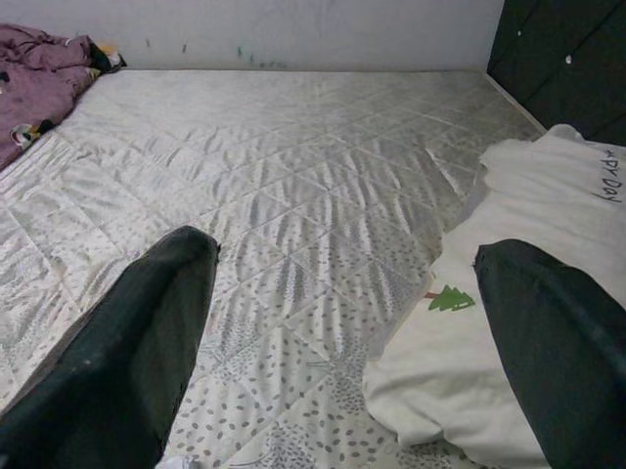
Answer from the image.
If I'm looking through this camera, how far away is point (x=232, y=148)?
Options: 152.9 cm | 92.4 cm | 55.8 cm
92.4 cm
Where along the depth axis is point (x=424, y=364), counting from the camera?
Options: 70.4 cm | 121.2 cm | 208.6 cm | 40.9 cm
40.9 cm
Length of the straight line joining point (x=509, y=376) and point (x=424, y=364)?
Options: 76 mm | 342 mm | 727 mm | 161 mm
342 mm
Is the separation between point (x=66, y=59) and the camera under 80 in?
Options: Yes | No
Yes
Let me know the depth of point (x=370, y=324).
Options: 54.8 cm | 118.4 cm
54.8 cm
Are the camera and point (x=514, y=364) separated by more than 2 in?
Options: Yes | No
Yes
